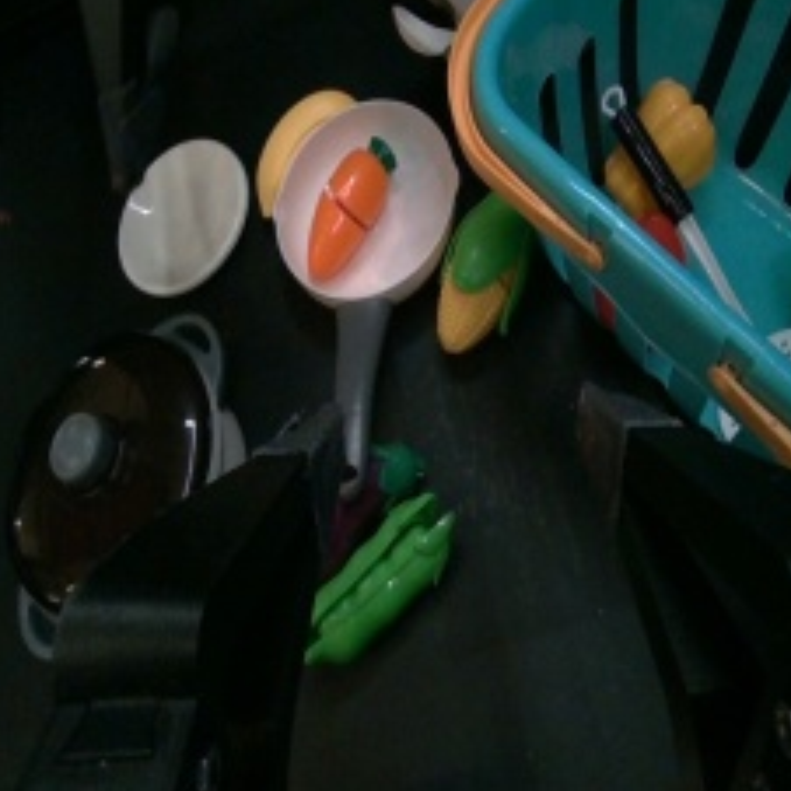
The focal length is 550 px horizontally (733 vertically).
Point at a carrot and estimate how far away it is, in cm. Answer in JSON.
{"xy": [351, 190], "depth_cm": 35.2}
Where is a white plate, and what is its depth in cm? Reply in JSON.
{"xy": [183, 218], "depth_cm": 40.8}
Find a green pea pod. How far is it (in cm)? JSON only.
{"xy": [379, 558], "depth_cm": 28.2}
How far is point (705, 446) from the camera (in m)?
0.10
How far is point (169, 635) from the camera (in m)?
0.07
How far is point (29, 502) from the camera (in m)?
0.28
